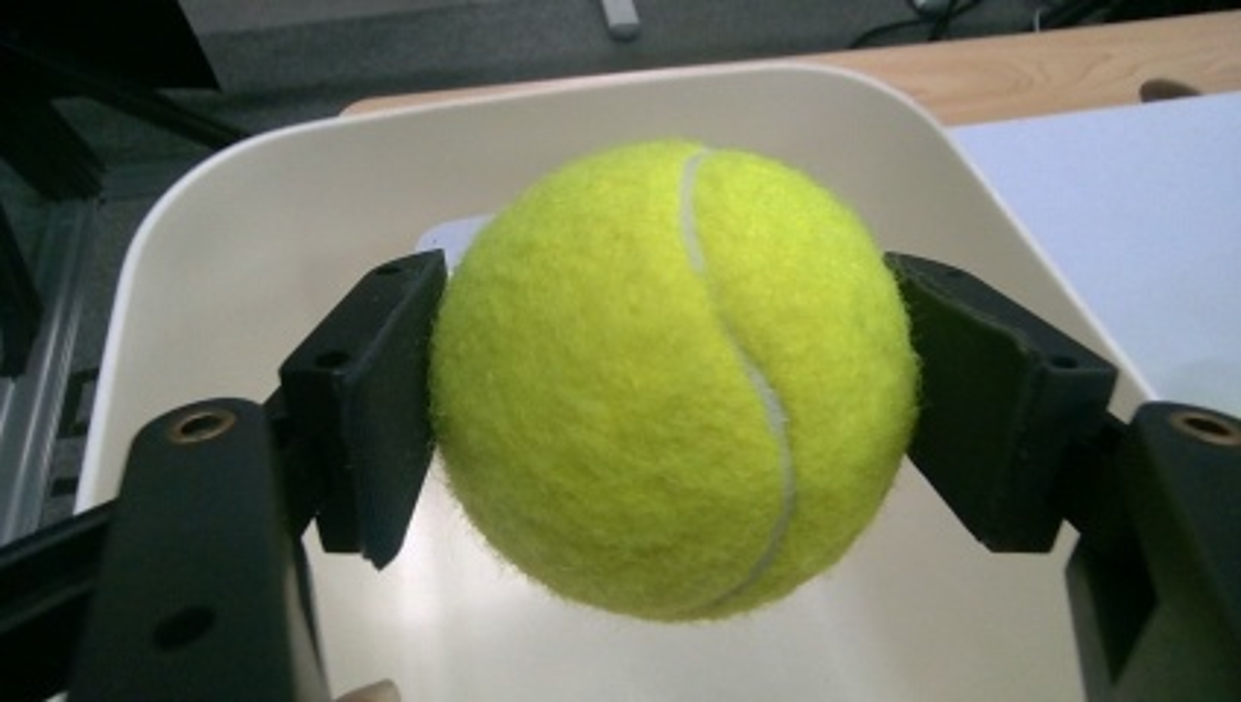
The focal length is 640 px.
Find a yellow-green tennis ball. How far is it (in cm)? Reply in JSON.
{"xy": [674, 364], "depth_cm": 7.5}
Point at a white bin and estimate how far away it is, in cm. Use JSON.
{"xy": [932, 621], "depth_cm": 19.1}
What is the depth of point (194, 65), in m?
1.123
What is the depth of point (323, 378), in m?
0.074
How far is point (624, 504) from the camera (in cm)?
7.8
